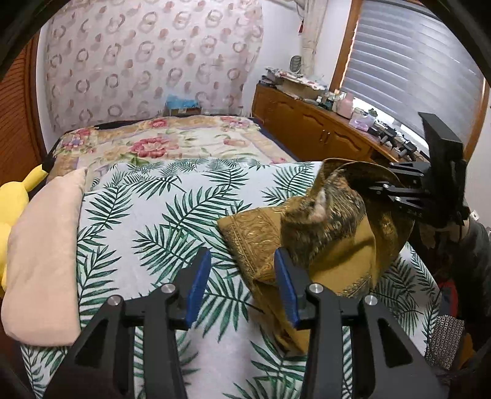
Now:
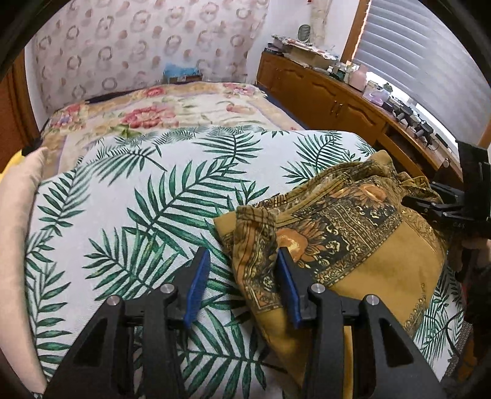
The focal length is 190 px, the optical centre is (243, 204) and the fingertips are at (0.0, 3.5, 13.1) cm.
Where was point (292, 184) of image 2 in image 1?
[268, 202]
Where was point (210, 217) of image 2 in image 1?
[214, 220]
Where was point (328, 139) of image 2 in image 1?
[301, 169]
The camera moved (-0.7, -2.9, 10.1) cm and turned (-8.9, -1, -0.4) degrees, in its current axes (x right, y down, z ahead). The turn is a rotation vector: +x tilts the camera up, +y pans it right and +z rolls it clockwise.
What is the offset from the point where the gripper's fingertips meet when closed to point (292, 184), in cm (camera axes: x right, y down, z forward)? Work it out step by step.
Same point in image 1: (268, 202)
Lens distortion: too large to triangulate
Depth ≈ 19.4 cm
Right of the camera = (x - centre x) × depth / focal length = (292 - 243) × 19.4 / 190 = 5.0 cm
Down from the camera = (y - centre y) × depth / focal length = (184 - 204) × 19.4 / 190 = -2.0 cm
From the fingertips = (right, down, depth) - fingertips = (5.0, -2.0, 19.4) - (0.0, 3.5, 13.1) = (5.0, -5.5, 6.3) cm
Would the fingertips close on that exact spot? no
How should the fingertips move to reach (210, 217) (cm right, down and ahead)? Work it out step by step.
Same point in image 1: (214, 220)
Lens distortion: small
Corrected for the turn = (214, 220) rotated by (8.9, 1, 0.4) degrees = (217, 190)
Parallax in y = 190 - 217 = -27 px
Pixels from centre = 190 - 204 = -14 px
Depth = (focal length × move down - pixels from centre × move ahead) / parallax = (190 × (-2.9) - (-14) × 10.1) / (-27) = (-551 - (-141.4)) / (-27) = -409.6 / (-27) = 15.2 cm
Right of the camera ≈ -2.8 cm
Down from the camera ≈ 1.1 cm
From the fingertips = (right, down, depth) - fingertips = (-2.8, 1.1, 15.2) - (0.0, 3.5, 13.1) = (-2.8, -2.4, 2.1) cm
Would the fingertips close on that exact spot? no
